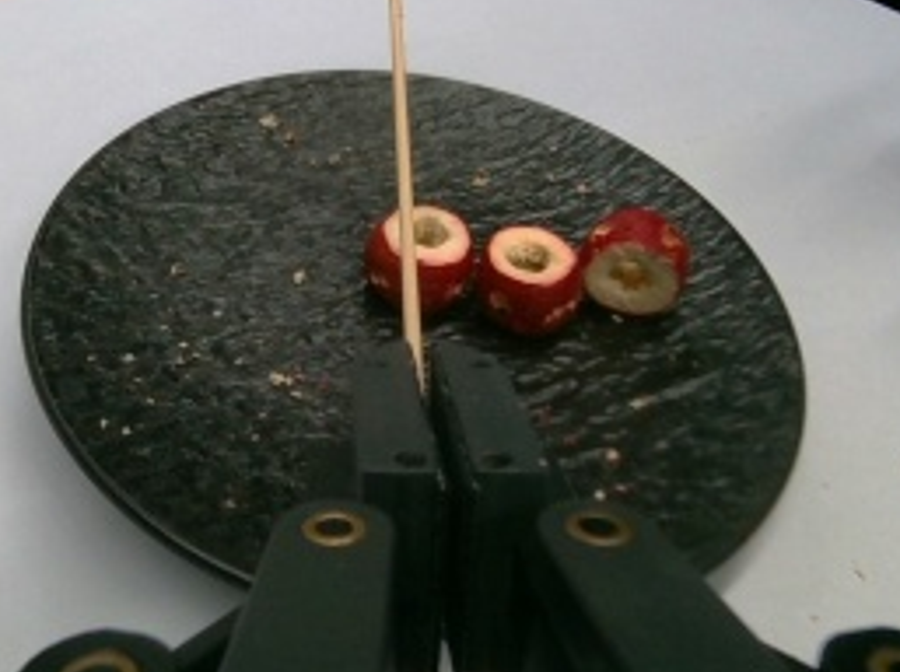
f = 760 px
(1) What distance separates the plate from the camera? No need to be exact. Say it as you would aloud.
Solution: Twenty centimetres.
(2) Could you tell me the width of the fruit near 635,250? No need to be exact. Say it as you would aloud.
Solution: Three centimetres.
